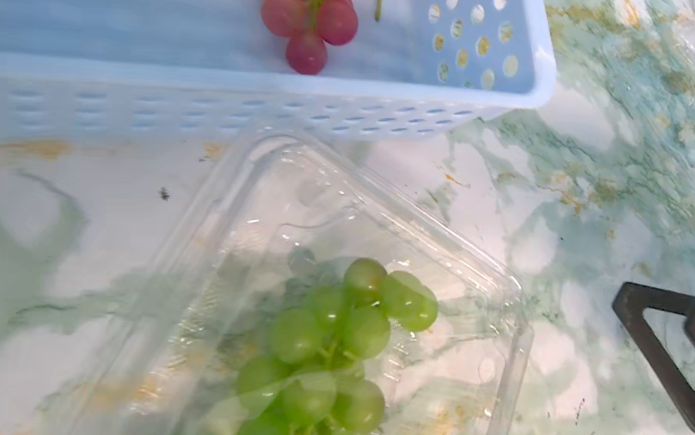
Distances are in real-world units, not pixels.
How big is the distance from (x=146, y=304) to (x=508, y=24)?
0.179 metres

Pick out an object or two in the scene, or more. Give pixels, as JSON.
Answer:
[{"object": "clear container", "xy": [475, 389]}]

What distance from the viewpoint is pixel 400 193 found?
264mm

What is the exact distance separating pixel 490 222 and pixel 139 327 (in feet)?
0.579

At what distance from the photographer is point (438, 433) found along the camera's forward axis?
0.251m

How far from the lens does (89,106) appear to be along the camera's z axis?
175mm

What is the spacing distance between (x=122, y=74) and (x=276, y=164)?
0.102 metres

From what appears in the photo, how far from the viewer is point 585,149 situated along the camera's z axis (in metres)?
0.333

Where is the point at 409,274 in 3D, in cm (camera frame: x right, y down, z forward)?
(3.1, 2.3, 23.6)

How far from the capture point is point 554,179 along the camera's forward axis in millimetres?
314

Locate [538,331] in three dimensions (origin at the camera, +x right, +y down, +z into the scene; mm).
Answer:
(113, 62, 288)

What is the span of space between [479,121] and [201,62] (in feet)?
0.500

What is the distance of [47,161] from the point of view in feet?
0.675

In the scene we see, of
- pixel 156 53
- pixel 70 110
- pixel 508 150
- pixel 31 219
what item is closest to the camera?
pixel 70 110

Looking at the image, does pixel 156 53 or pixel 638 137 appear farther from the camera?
pixel 638 137

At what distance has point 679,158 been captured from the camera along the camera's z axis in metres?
0.383

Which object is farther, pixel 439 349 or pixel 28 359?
pixel 439 349

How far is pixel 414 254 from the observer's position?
0.262 metres
